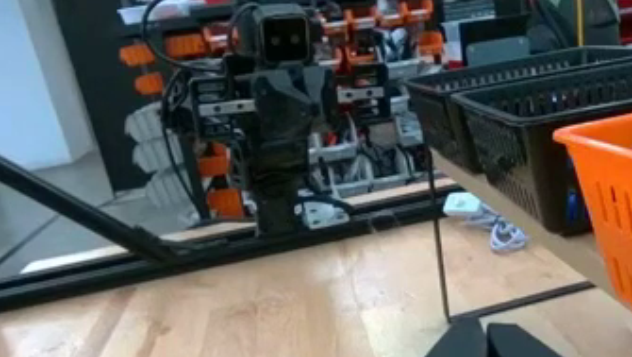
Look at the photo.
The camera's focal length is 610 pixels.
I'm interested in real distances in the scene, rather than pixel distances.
Q1. What's the straight distance from the spot at pixel (351, 65) over to the spot at pixel (291, 148)? A rough figure will do.
A1. 1.6 metres

Q2. Can you tell me whether the spot at pixel (116, 301) or the spot at pixel (453, 42) is closer to the camera?
A2. the spot at pixel (116, 301)

Q3. depth of the spot at pixel (351, 65)
A rough figure will do.
A3. 2.3 metres

Q4. Which sits closer to the camera, the spot at pixel (291, 148) or the spot at pixel (480, 51), in this frame?
A4. the spot at pixel (291, 148)

